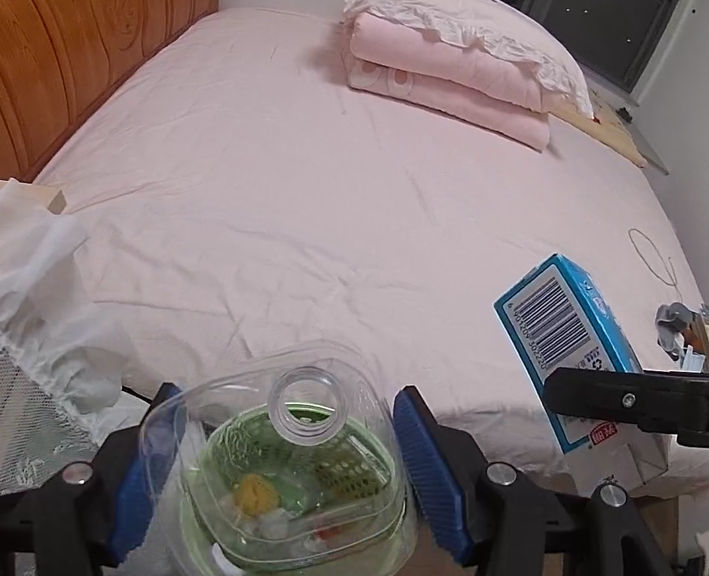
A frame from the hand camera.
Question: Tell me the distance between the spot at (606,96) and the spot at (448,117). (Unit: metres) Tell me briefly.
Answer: Taking depth into account, the spot at (606,96) and the spot at (448,117) are 1.699 metres apart.

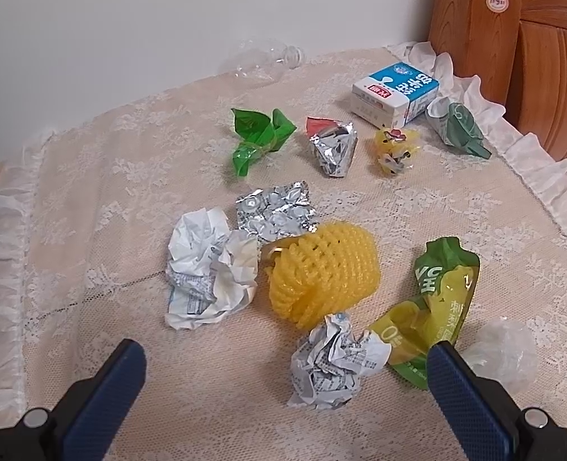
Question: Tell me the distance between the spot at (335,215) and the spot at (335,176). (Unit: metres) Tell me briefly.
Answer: Taking depth into account, the spot at (335,215) and the spot at (335,176) are 0.049 metres apart.

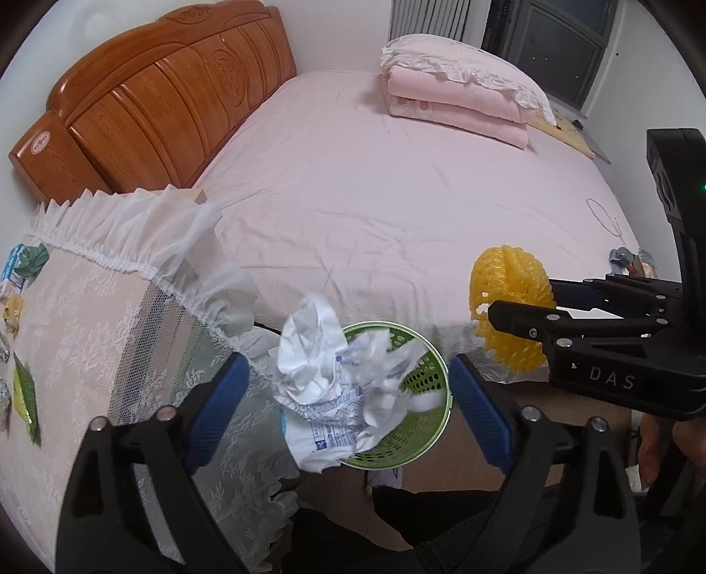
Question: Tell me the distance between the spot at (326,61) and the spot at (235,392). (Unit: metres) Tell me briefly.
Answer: Taking depth into account, the spot at (326,61) and the spot at (235,392) are 1.777 metres apart.

